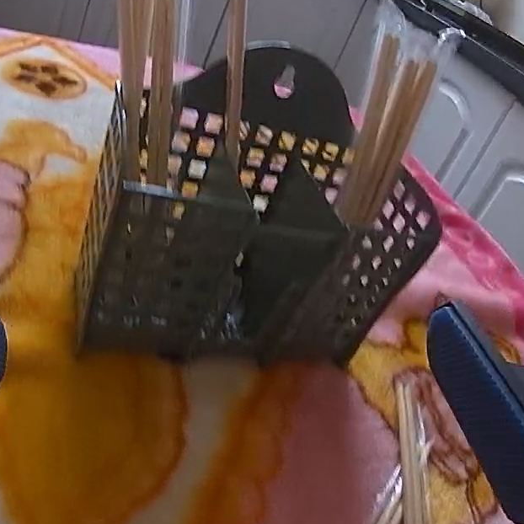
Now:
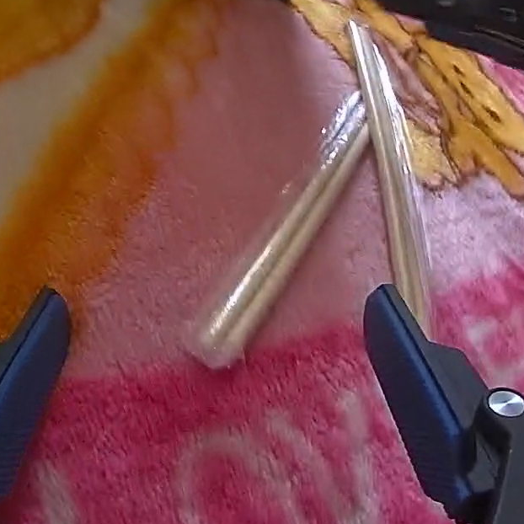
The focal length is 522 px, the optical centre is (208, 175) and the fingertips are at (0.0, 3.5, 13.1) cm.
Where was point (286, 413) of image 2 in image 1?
out of view
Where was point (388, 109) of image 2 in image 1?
[422, 481]
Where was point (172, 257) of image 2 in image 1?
out of view
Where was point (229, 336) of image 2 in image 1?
out of view
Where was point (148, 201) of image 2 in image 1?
out of view
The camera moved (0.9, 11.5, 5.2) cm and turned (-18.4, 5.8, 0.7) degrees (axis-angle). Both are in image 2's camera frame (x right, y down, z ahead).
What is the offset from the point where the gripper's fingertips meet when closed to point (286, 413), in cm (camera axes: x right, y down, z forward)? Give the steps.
Same point in image 1: out of view, so can't triangulate
Estimated depth ≈ 12.1 cm
Right of the camera ≈ 2.0 cm
Down from the camera ≈ 6.0 cm
From the fingertips = (right, down, depth) - fingertips = (2.0, 6.0, 12.1) - (0.0, 3.5, 13.1) = (2.0, 2.5, -1.0) cm
Is that point where the fingertips would close? no
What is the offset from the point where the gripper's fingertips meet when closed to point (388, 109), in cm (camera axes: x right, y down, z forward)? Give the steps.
Same point in image 1: (422, 481)
Lens distortion: too large to triangulate
Estimated depth ≈ 23.4 cm
Right of the camera ≈ 8.5 cm
Down from the camera ≈ -3.1 cm
From the fingertips = (right, down, depth) - fingertips = (8.5, -3.1, 23.4) - (0.0, 3.5, 13.1) = (8.5, -6.6, 10.3) cm
Is that point where the fingertips would close? no
